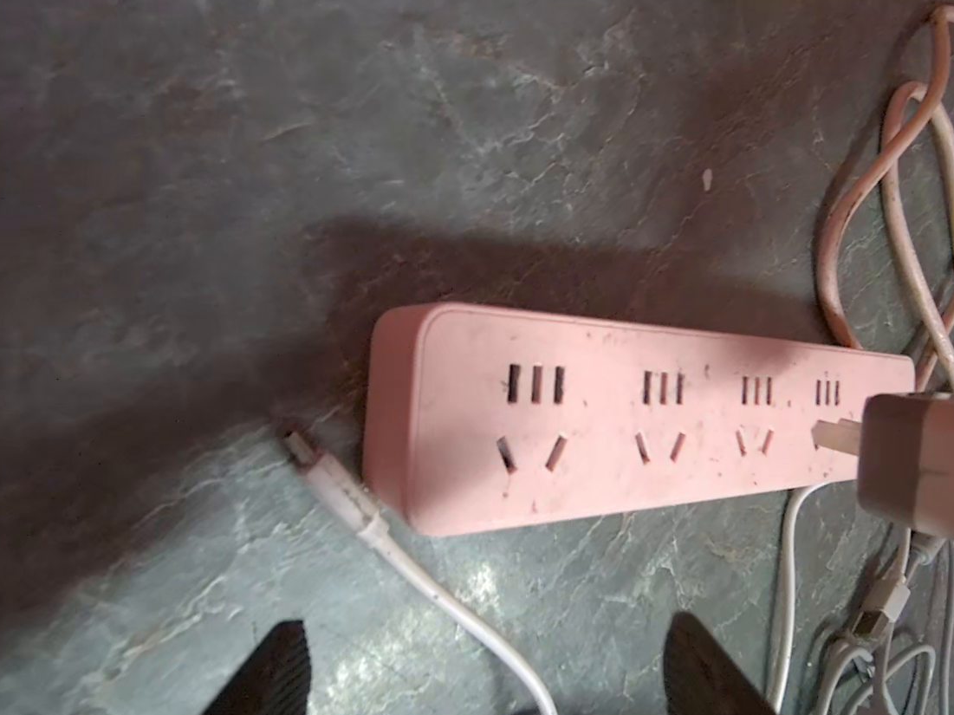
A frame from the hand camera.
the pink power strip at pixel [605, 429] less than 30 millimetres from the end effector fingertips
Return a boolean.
false

